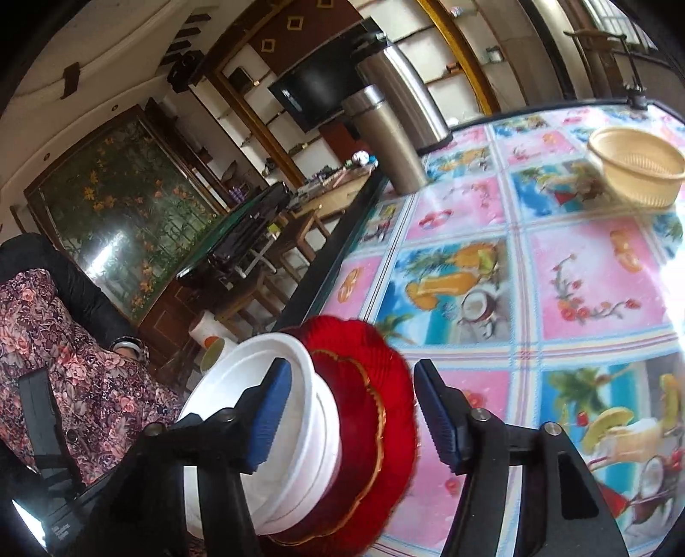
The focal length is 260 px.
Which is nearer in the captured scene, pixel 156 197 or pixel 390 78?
pixel 390 78

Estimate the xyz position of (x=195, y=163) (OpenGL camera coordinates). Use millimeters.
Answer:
(-2041, 1750, -2740)

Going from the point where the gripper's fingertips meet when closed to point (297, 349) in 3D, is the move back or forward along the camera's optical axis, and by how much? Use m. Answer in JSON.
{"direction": "forward", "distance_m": 0.025}

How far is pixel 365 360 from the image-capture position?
18.0 centimetres

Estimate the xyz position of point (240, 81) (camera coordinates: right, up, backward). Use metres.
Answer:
(-1.204, 2.360, -2.003)

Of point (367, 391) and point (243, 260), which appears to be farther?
point (243, 260)

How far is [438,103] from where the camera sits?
179.6cm

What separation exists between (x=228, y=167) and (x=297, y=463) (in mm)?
3832

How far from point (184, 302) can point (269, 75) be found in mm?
2607

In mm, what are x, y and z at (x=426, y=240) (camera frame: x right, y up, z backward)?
(90, 64, -295)

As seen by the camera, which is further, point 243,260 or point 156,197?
point 156,197

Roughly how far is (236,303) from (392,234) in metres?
1.310

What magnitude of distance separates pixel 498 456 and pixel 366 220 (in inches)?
15.69

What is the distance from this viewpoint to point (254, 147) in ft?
8.734

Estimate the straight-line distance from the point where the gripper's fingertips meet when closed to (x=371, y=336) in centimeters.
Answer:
5.1

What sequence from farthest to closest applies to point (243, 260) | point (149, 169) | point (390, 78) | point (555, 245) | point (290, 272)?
point (149, 169), point (243, 260), point (290, 272), point (390, 78), point (555, 245)

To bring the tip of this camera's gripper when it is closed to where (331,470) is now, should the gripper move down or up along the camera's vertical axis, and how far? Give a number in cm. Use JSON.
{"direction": "down", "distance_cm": 5.5}

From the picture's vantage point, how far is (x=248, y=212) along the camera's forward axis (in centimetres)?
162.9

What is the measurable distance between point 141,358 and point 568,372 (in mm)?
591

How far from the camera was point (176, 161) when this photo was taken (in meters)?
2.509

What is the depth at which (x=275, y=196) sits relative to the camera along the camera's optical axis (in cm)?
181.3

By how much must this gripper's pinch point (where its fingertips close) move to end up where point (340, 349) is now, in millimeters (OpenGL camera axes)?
(-9, -6, -73)

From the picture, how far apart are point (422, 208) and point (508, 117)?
1.370 feet

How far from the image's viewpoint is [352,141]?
2.369m

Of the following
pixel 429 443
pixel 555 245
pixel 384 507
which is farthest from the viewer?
pixel 555 245

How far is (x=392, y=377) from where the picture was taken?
5.97 inches

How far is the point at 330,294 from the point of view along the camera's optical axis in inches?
12.75
